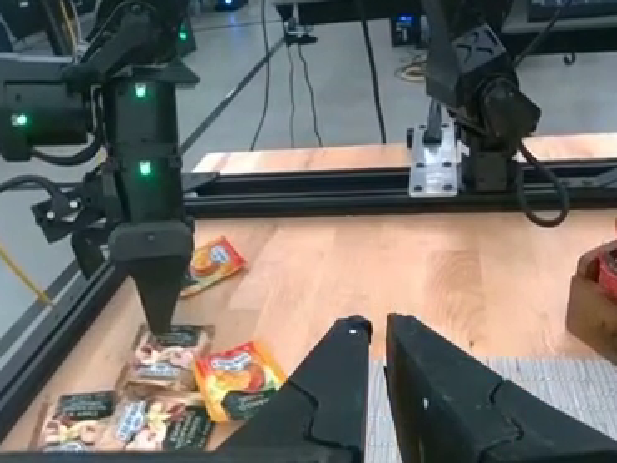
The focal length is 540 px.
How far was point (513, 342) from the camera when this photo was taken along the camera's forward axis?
40.2 cm

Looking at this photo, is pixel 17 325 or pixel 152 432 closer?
pixel 152 432

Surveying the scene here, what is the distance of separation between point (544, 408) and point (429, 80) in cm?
51.2

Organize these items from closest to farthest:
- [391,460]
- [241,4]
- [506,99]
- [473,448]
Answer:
[473,448], [391,460], [506,99], [241,4]

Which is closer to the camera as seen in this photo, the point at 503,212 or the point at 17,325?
the point at 503,212

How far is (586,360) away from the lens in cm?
37.5

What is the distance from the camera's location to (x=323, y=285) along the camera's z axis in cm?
49.5

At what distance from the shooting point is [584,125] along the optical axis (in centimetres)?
259.6

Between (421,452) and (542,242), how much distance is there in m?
0.47

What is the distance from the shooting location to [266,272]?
526mm

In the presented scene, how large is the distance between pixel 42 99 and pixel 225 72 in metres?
4.03

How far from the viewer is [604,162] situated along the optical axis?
566mm

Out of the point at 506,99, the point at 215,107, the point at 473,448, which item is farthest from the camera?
the point at 215,107

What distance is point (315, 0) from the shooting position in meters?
1.04

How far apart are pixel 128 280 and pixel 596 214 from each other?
0.47 meters

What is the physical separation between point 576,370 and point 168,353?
31.2 cm

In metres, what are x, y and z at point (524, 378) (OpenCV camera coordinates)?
(0.151, 0.103, 0.371)

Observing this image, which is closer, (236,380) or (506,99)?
(236,380)

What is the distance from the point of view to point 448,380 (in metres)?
0.07

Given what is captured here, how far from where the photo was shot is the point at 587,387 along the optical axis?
0.36m

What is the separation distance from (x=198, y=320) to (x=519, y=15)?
78.9 cm

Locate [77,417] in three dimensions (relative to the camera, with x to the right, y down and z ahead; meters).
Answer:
(-0.170, 0.137, 0.397)

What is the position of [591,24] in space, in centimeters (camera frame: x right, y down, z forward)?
(46.4, -34.0, 87.0)
